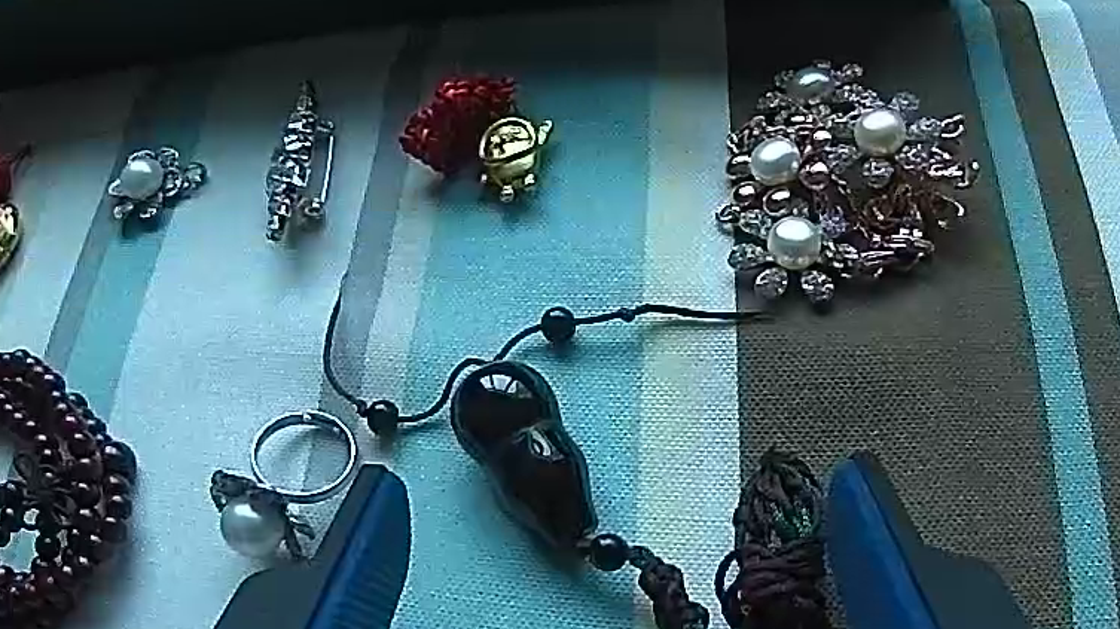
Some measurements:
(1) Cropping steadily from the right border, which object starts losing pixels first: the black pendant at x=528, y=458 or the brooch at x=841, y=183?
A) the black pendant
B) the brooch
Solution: B)
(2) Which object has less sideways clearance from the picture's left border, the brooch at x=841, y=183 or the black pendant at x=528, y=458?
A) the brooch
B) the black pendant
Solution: B)
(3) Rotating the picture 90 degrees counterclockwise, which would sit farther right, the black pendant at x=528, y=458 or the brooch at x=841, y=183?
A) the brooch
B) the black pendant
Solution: B)
